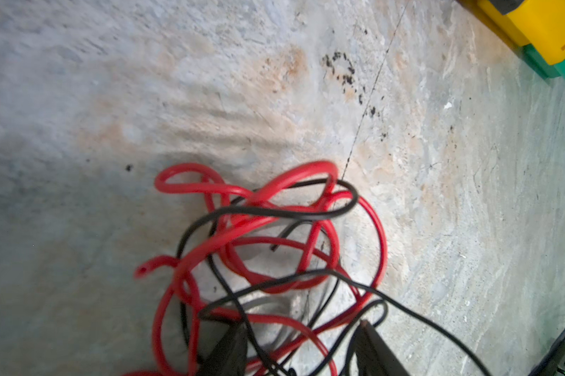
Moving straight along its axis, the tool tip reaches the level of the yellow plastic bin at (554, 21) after 16 centimetres.
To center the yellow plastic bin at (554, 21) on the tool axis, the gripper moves 21 centimetres right and 12 centimetres up.
